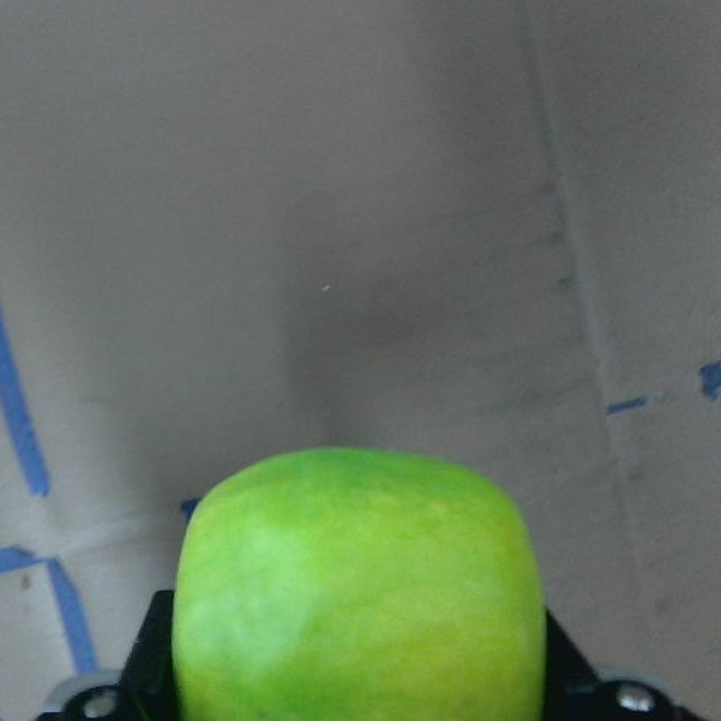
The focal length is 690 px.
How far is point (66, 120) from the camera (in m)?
0.28
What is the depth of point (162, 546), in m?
0.29
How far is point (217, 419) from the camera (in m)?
0.29
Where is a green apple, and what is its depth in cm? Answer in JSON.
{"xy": [359, 585], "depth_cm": 11.6}
